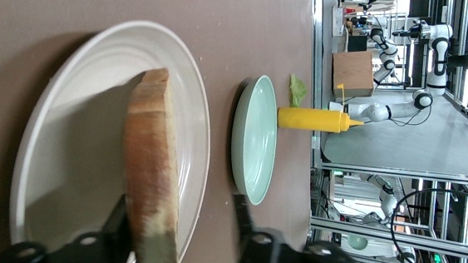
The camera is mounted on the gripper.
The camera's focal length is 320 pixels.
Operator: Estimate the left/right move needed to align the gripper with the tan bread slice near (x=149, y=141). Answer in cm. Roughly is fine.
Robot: 1 cm to the left.
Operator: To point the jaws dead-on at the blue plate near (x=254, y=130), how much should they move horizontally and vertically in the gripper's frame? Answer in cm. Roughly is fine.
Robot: 9 cm to the right and 4 cm down.
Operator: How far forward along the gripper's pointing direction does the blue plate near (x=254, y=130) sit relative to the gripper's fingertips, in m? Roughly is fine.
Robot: 0.38 m.
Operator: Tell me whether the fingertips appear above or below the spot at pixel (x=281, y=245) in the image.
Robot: Above.
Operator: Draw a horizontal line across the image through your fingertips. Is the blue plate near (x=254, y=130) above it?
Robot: Yes.
